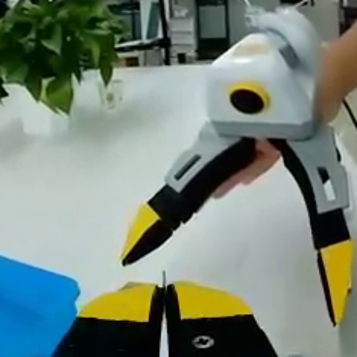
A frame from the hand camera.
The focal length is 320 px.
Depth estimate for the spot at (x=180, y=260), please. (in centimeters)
29 centimeters
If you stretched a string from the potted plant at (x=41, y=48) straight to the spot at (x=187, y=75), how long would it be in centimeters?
89 centimeters
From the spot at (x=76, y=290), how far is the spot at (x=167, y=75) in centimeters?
129 centimeters
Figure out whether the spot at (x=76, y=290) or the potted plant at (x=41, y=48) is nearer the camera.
The spot at (x=76, y=290)
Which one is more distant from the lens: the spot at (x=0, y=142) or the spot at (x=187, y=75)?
The spot at (x=187, y=75)
